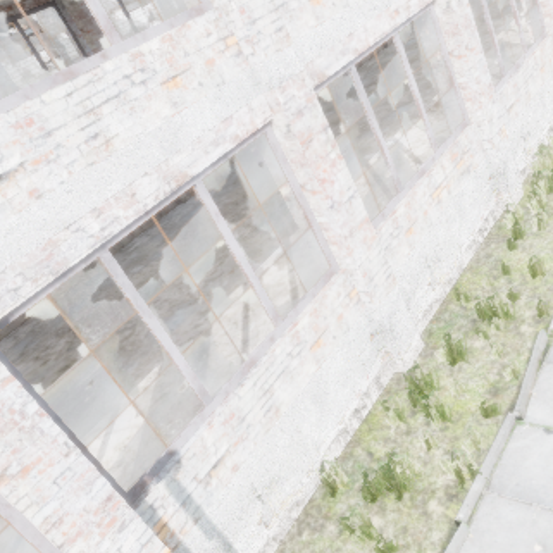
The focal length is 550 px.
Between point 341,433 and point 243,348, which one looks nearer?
point 341,433

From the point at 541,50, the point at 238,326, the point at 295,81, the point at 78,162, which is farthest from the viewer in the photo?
the point at 541,50

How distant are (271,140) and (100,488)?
4.15 meters

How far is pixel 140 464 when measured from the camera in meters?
7.10

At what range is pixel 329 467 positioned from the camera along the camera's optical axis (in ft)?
22.1

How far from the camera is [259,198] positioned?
563 inches

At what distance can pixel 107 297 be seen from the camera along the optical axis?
13251 mm

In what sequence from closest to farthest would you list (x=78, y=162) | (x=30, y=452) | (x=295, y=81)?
1. (x=30, y=452)
2. (x=78, y=162)
3. (x=295, y=81)

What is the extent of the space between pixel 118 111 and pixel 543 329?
590cm

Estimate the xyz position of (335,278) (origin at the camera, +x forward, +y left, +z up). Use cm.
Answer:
(730, -80, -3)

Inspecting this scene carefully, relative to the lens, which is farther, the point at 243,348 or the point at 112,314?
the point at 112,314

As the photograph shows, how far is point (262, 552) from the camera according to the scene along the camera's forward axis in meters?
6.39

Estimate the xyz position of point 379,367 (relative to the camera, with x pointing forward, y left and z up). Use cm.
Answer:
(788, -152, -132)

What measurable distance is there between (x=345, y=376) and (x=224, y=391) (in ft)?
6.34

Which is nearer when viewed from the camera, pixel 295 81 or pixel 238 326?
pixel 295 81

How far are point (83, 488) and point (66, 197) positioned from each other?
2487 millimetres

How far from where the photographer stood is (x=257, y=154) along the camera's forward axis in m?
18.7

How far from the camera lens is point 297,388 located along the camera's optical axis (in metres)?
6.75

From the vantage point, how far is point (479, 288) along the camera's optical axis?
8.86m

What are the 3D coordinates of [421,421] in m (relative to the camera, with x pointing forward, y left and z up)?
(7.10, -1.91, -1.89)

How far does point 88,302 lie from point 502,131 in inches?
393

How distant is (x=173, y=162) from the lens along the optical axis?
219 inches

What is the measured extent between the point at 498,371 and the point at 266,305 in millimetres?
3271
